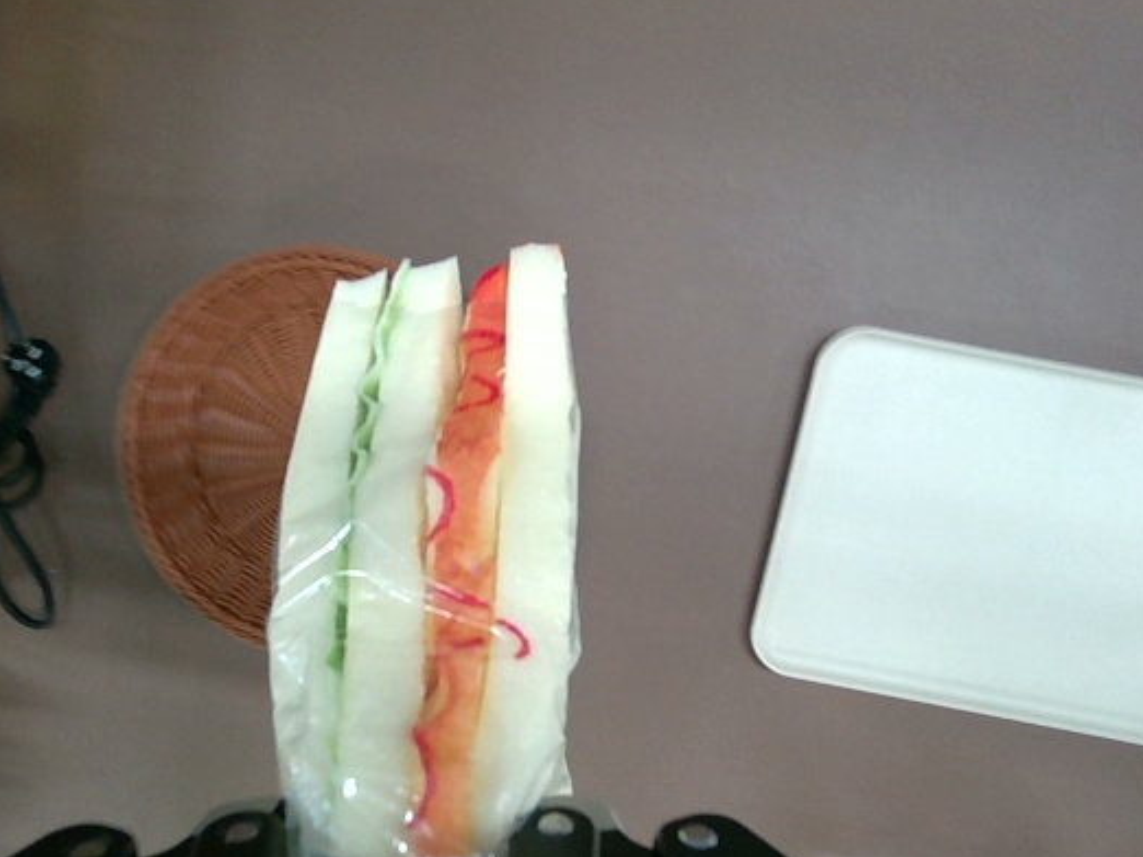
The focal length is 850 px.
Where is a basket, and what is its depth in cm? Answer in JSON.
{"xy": [204, 465], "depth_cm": 64.5}
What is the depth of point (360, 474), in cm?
16.3
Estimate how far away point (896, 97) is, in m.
0.585
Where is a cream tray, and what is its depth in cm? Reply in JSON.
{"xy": [1017, 531], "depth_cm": 62.7}
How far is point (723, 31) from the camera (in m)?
0.585
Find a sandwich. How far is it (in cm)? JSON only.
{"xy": [425, 597], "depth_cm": 14.8}
